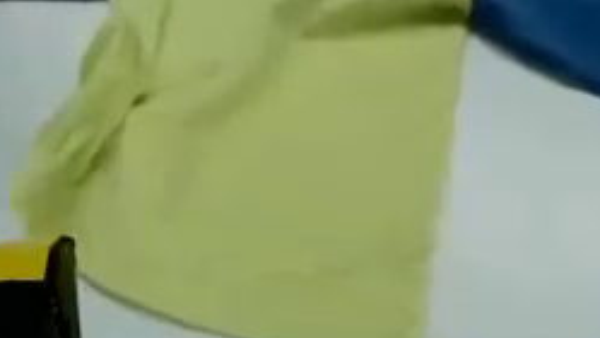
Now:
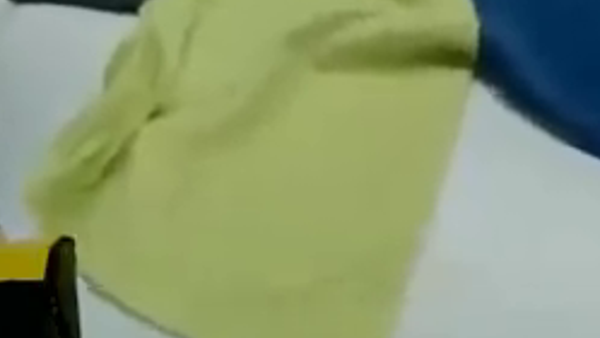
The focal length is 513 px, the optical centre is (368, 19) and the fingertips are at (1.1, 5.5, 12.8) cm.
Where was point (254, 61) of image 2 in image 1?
[243, 37]
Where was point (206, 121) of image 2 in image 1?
[192, 103]
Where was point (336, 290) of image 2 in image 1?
[358, 259]
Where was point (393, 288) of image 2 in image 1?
[418, 253]
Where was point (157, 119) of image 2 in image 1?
[141, 106]
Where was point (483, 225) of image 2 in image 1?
[500, 175]
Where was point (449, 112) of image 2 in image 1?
[448, 68]
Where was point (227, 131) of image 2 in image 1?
[217, 111]
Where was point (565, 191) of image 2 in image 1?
[576, 135]
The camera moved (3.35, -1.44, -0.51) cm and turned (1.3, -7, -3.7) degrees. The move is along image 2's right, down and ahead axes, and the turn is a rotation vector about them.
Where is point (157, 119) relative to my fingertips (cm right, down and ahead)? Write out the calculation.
Match in image 1: (141, 106)
Lens distortion: large, but it has little effect on this depth
Without the rotation = (141, 106) rotated by (-1.3, 7, 3.7) degrees = (207, 102)
Parallax in x = 207 − 157 = 50 px
Pixels from centre = 207 − 368 = -161 px
Depth = (focal length × move right − pixels from centre × move ahead) ÷ parallax = (513 × 3.35 − (-161) × (-0.51)) ÷ 50 = (1718.55 − 82.11) ÷ 50 = 1636.44 ÷ 50 = 32.7 cm
Right of the camera ≈ -14.6 cm
Down from the camera ≈ 6.9 cm
Offset = (right, down, depth) − fingertips = (-14.6, 6.9, 32.7) − (1.1, 5.5, 12.8) = (-15.7, 1.4, 19.9) cm
Between the fingers? no
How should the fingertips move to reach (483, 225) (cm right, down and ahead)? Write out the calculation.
Match in image 1: (500, 175)
Lens distortion: large, but it has little effect on this depth
Without the rotation = (500, 175) rotated by (-1.3, 7, 3.7) degrees = (559, 205)
Parallax in x = 559 − 483 = 76 px
Pixels from centre = 559 − 368 = 191 px
Depth = (focal length × move right − pixels from centre × move ahead) ÷ parallax = (513 × 3.35 − 191 × (-0.51)) ÷ 76 = (1718.55 − (-97.41)) ÷ 76 = 1815.96 ÷ 76 = 23.9 cm
Right of the camera ≈ 5.8 cm
Down from the camera ≈ 10.4 cm
Offset = (right, down, depth) − fingertips = (5.8, 10.4, 23.9) − (1.1, 5.5, 12.8) = (4.7, 4.9, 11.1) cm
Between the fingers? no
